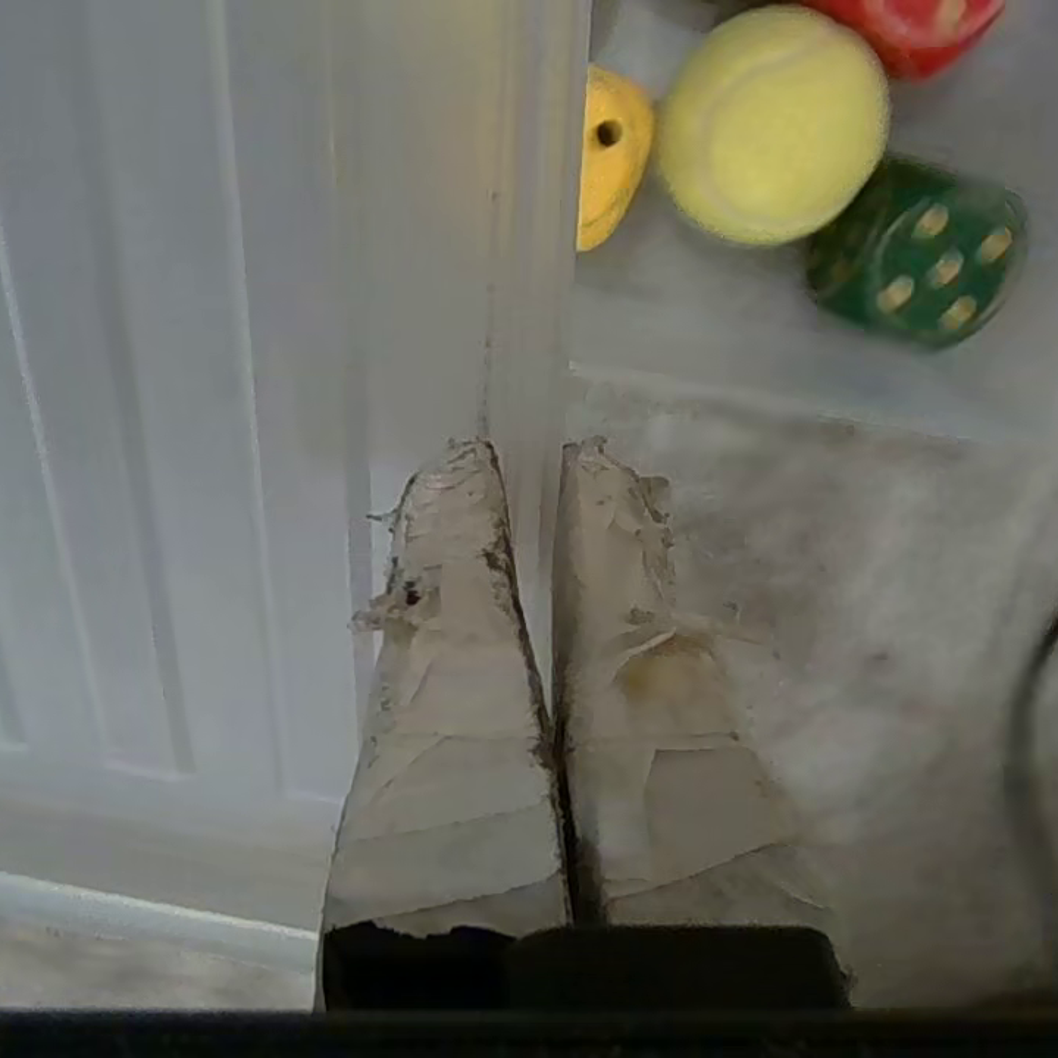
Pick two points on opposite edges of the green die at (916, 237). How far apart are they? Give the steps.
Real size ≈ 5.5 cm
Endpoints: (887, 336), (938, 167)
Apparent size = √((938 - 887)² + (336 - 167)²) = 177 px
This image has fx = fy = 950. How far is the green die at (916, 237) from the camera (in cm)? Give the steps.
Distance from the camera = focal length × real size / apparent size = 950 × 5.5 / 177 = 29.5 cm
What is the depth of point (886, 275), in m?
0.299
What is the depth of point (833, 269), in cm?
31.2
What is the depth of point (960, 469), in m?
0.375
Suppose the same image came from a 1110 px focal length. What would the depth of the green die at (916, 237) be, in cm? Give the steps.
Distance from the camera = focal length × real size / apparent size = 1110 × 5.5 / 177 = 34.5 cm
